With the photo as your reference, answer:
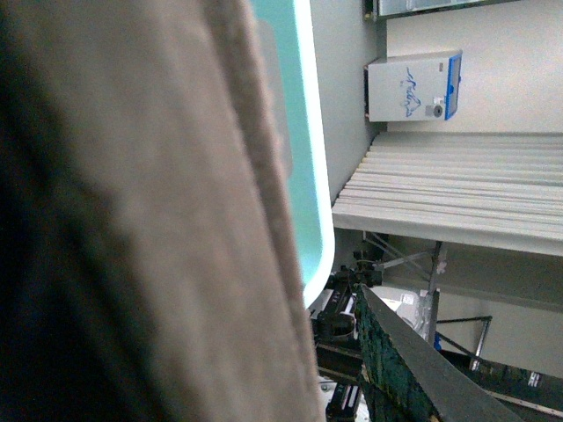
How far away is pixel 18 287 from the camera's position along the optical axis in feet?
0.217

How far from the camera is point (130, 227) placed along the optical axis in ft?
0.218

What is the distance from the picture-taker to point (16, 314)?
2.58 inches

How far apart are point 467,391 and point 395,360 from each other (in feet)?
0.051

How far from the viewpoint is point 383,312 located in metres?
0.083

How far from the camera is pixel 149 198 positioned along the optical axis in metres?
0.068

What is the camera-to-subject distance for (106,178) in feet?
0.217

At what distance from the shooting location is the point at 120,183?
6.7 centimetres

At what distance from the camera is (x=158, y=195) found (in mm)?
69

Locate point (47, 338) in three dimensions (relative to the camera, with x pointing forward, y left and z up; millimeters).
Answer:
(66, 44, -23)

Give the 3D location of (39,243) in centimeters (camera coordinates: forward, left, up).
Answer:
(6.7, 4.6, -0.5)

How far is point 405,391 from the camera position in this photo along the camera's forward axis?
0.070 meters

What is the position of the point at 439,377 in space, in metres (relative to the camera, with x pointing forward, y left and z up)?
(0.064, -0.029, -0.030)
